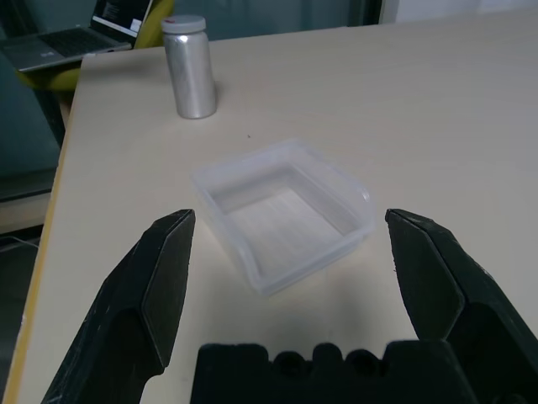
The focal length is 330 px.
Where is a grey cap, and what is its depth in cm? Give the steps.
Pixel: (181, 21)
Edge pixels: (161, 24), (205, 24)
Span in pixels = 205 − 161 = 44 px
Real span ≈ 4.5 cm
Depth = focal length × real span ÷ span in pixels = 330 × 4.5 ÷ 44 = 33.8 cm
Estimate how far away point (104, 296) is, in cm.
7.4
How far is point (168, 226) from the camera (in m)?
0.099
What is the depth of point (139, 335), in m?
0.076
